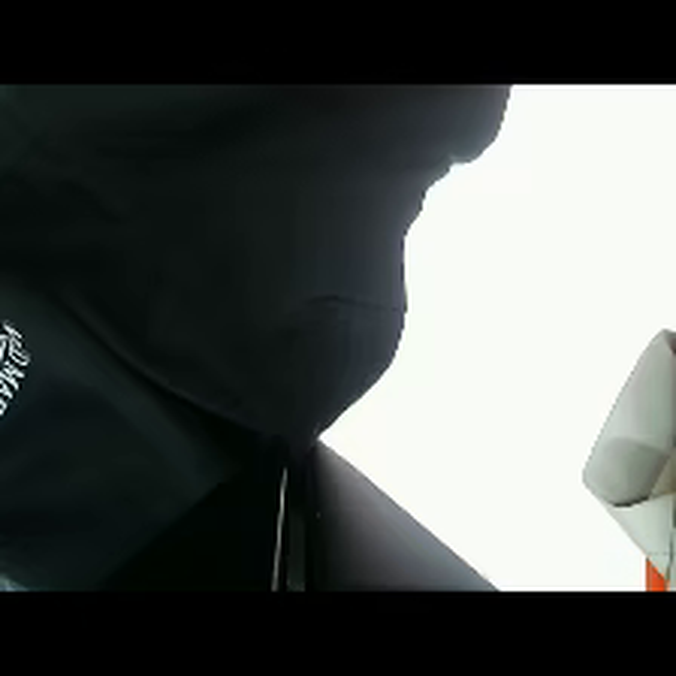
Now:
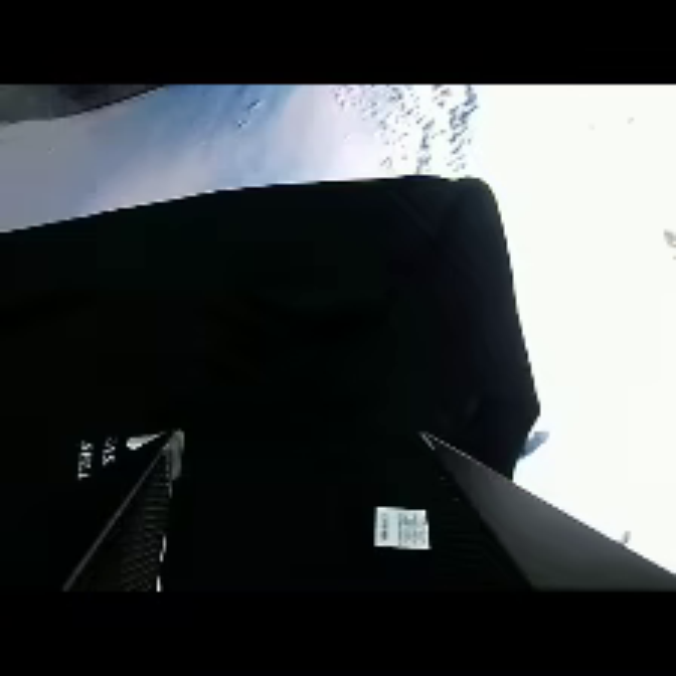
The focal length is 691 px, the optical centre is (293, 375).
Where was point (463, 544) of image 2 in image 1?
on the gripper
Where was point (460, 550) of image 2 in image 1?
on the gripper
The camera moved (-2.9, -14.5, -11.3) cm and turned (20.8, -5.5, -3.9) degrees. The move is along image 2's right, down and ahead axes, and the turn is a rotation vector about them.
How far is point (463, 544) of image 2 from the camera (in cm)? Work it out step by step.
In image 1: it moves with the camera, so can't triangulate
Estimated depth ≈ 16.3 cm
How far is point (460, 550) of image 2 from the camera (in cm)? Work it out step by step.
In image 1: it moves with the camera, so can't triangulate
Estimated depth ≈ 16.4 cm
